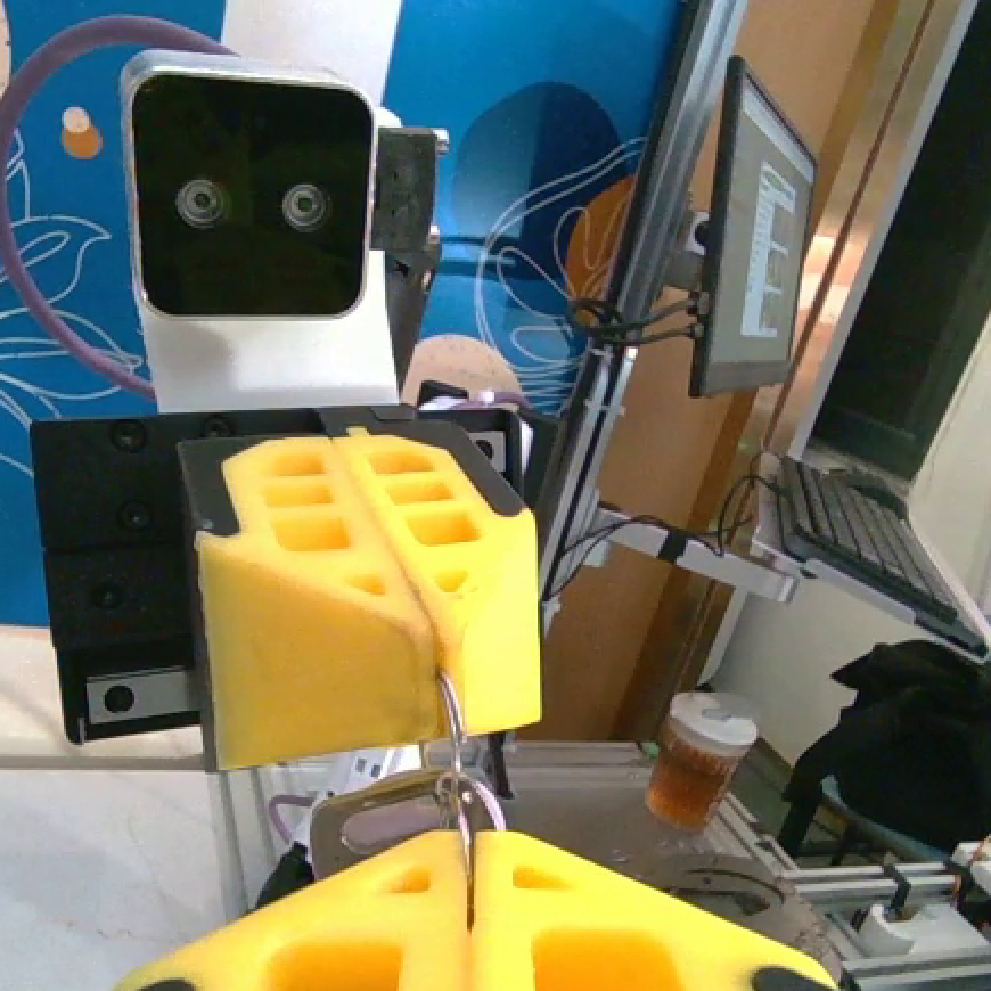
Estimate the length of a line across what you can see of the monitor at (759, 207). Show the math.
Real size ≈ 22.5 cm
Opposite edges: (735, 391), (774, 102)
Size in pixels = √((774 - 735)² + (391 - 102)²) = 292 px
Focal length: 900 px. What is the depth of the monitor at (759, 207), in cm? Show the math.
Distance = focal length × real size / size in pixels = 900 × 22.5 / 292 = 69.3 cm
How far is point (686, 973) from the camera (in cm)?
6.5
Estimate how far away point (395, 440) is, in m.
0.166
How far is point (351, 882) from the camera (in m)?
0.080
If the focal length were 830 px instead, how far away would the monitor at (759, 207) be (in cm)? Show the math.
Distance = focal length × real size / size in pixels = 830 × 22.5 / 292 = 64.0 cm
